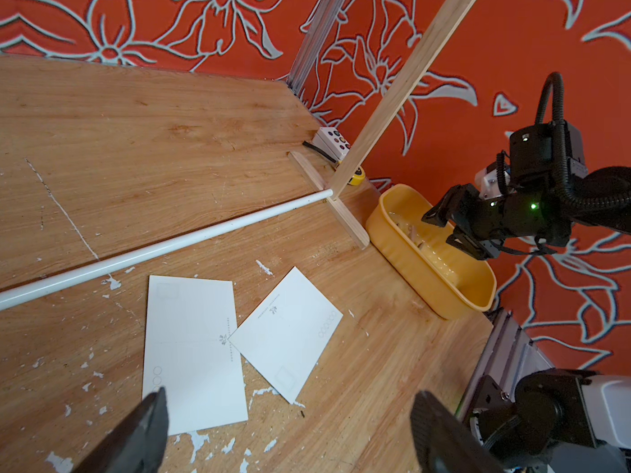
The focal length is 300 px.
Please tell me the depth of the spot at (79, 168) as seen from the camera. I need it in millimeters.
343

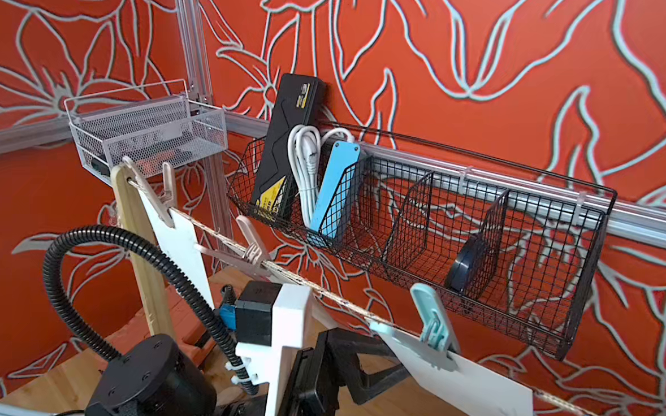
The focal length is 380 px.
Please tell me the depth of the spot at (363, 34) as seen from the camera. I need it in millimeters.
613

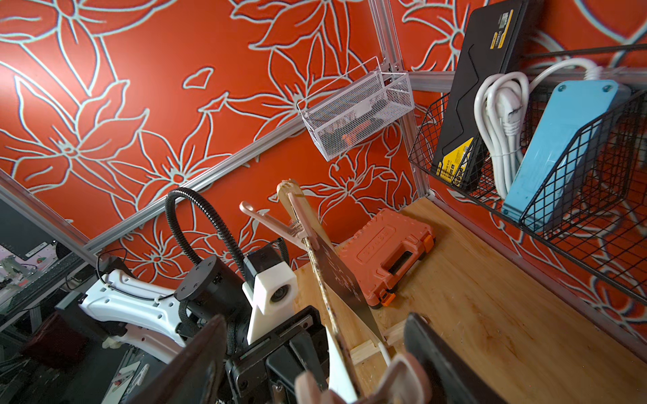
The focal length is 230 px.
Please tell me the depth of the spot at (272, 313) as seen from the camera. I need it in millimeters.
195

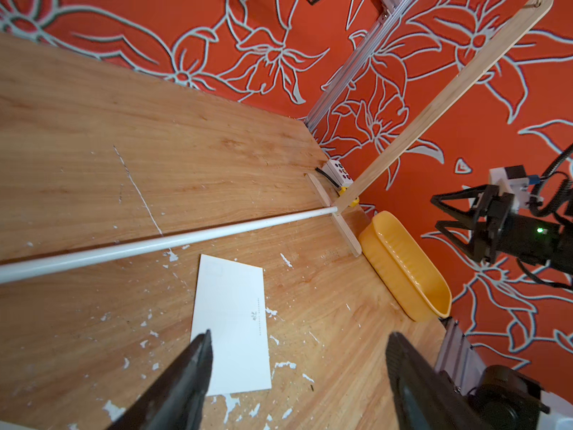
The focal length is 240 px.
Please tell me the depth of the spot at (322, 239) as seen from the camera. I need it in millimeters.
502

